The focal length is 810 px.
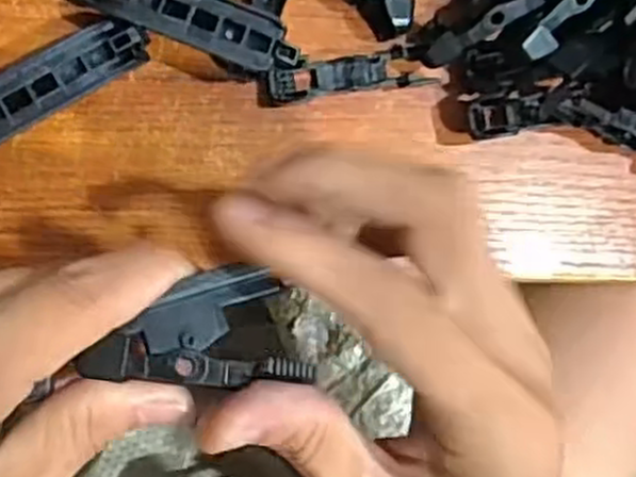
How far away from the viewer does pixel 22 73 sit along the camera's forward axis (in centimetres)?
22.8

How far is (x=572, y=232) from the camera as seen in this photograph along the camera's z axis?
0.291m

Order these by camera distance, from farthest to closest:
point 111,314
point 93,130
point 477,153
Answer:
point 477,153 → point 93,130 → point 111,314

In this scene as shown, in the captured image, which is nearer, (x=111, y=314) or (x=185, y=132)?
(x=111, y=314)

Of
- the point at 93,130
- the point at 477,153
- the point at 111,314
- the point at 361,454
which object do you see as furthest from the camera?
the point at 477,153

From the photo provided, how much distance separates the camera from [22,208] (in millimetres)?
241

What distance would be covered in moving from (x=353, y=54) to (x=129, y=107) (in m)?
0.077

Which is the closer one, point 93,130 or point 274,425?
point 274,425

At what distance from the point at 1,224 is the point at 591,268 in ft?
0.637

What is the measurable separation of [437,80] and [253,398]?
13.9cm

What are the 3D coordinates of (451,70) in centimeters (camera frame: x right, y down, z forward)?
(4.3, -5.7, 28.1)

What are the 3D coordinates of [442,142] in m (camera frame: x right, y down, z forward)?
(0.039, -0.033, 0.280)

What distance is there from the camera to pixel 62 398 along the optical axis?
6.90 inches

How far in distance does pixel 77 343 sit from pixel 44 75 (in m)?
0.102

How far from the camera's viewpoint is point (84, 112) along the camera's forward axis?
0.813ft

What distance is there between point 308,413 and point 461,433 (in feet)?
0.105

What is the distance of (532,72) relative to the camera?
267 mm

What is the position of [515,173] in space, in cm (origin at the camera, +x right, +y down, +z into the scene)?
(6.3, -2.3, 28.6)

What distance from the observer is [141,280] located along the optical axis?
0.175 metres

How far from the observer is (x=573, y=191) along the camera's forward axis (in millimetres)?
293

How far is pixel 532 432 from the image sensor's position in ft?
0.614

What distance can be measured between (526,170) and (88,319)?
0.172m

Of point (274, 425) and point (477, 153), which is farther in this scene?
point (477, 153)
